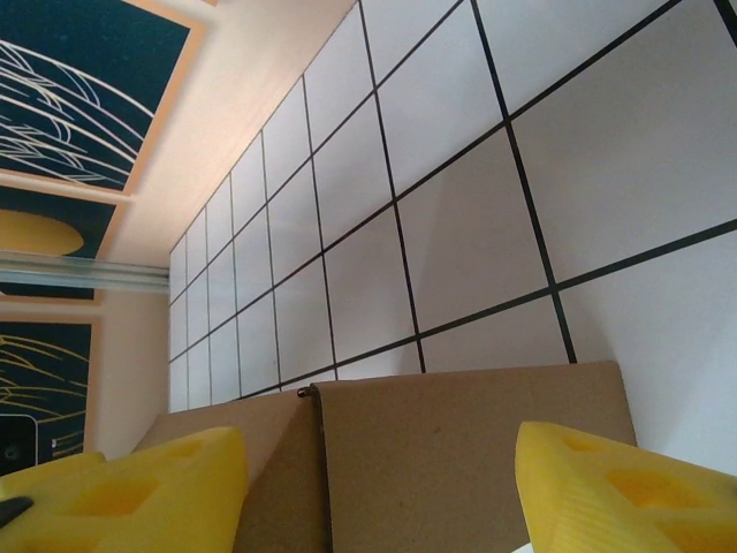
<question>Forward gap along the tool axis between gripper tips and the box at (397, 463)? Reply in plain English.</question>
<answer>14 millimeters in the pointing direction.</answer>
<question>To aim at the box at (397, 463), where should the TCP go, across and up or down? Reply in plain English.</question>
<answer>I'd say 5 millimeters to the right and 20 millimeters down.</answer>
